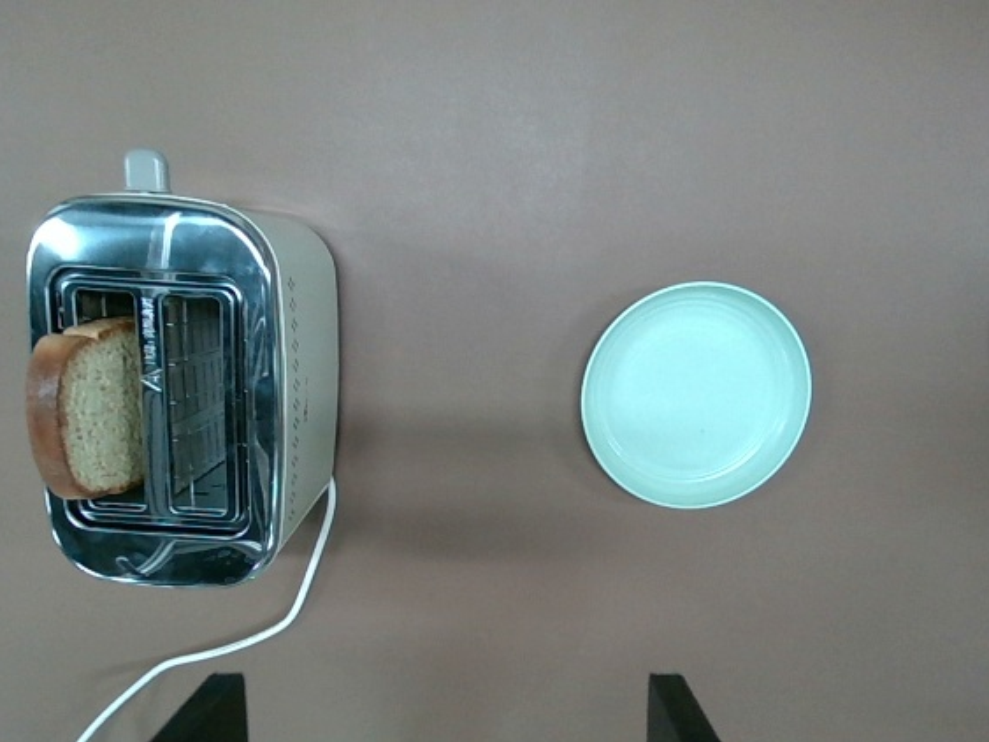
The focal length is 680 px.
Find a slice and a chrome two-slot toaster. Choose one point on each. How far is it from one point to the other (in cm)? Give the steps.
Slice: at (85, 370), depth ≈ 39.2 cm
Chrome two-slot toaster: at (225, 289), depth ≈ 40.5 cm
Gap across the image ≈ 9.1 cm
Depth gap = 40.5 − 39.2 = 1.3 cm
Straight-line distance = √(gap across the image² + depth gap²) = √(9.1² + 1.3²) = 9.2 cm
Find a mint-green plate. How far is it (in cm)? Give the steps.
Position in the image: (696, 385)
Opposite edges: (582, 394), (810, 394)
Size in pixels = 810 − 582 = 228 px
Physical size ≈ 19.9 cm
Depth = focal length × physical size ÷ size in pixels = 680 × 19.9 ÷ 228 = 59.4 cm
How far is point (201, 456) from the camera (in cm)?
45.5
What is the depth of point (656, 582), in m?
0.650
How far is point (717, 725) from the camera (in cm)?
68.7
